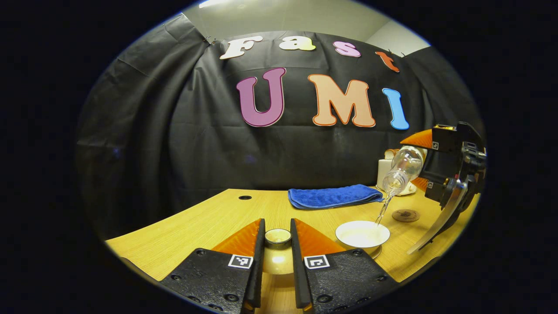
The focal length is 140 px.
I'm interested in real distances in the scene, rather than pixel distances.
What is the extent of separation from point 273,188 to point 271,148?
224mm

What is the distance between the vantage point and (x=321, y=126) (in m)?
0.61

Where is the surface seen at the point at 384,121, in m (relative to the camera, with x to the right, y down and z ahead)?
(0.558, -0.229, 0.555)

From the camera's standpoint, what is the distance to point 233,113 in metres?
0.65

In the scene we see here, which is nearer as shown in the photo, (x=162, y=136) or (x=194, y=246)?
(x=194, y=246)

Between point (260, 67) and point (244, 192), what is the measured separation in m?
0.77

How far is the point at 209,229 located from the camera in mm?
252

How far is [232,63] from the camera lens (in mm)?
647

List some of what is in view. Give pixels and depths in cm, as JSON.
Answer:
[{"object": "counter", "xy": [209, 218], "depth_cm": 31.6}]

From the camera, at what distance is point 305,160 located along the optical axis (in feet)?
2.12

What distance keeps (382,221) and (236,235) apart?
0.35 metres

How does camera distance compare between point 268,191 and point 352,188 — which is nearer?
point 352,188

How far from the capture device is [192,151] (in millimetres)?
593

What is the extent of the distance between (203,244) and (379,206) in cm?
49.9

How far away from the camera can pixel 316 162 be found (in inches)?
25.24

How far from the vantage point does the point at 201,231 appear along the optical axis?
235mm

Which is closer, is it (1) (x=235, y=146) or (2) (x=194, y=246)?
(2) (x=194, y=246)

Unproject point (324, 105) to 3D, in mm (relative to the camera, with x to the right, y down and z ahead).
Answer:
(213, -285, 582)
